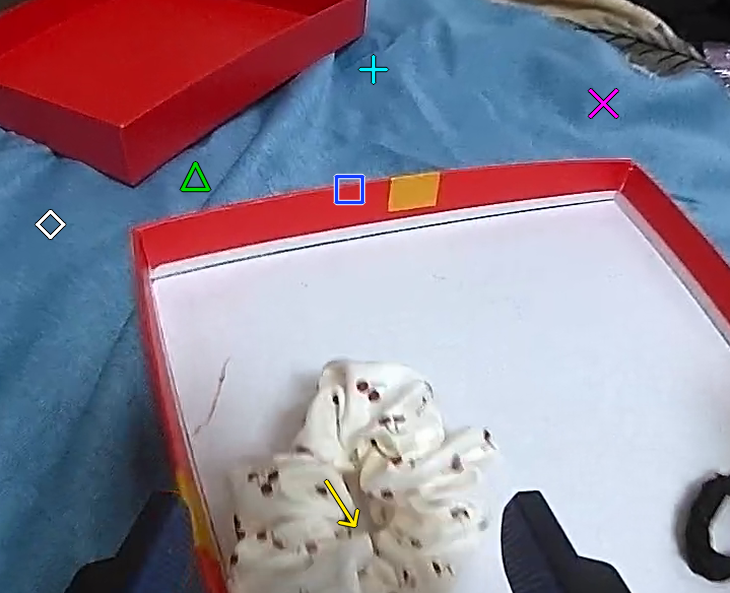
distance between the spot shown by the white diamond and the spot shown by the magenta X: 14.5 inches
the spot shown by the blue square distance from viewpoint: 10.5 inches
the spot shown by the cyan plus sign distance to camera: 16.3 inches
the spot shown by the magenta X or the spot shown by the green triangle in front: The spot shown by the green triangle
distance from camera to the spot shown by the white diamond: 10.8 inches
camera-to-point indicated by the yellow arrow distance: 6.2 inches
